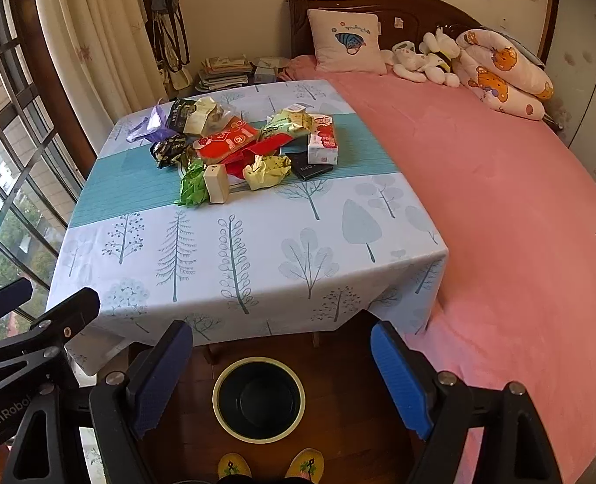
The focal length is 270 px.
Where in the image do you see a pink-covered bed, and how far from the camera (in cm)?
[508, 201], 70.1 cm

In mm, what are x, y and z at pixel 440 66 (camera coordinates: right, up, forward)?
(900, 1091, 1238)

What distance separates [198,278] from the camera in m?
0.37

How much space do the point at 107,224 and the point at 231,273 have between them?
0.29 meters

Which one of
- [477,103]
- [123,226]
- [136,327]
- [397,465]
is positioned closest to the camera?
[136,327]

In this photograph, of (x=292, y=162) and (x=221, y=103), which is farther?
(x=221, y=103)

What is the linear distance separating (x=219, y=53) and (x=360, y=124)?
4.151ft

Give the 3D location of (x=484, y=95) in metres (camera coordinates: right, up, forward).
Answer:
(1.197, 0.936, 1.215)

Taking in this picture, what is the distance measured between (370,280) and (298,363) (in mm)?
666

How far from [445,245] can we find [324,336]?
2.294ft

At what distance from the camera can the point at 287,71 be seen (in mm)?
1239

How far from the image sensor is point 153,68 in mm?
841

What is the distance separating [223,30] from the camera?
1.20m

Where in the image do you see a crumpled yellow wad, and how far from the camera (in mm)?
(266,171), 445 mm

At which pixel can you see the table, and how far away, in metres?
(224, 262), 0.385 metres

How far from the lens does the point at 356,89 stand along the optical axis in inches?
41.78

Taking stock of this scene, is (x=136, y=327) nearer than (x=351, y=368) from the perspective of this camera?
Yes

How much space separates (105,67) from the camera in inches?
22.36

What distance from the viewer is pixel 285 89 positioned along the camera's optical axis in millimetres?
743

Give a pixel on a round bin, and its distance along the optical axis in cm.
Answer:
(259, 400), 77.4 cm

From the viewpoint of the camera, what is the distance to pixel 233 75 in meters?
1.19
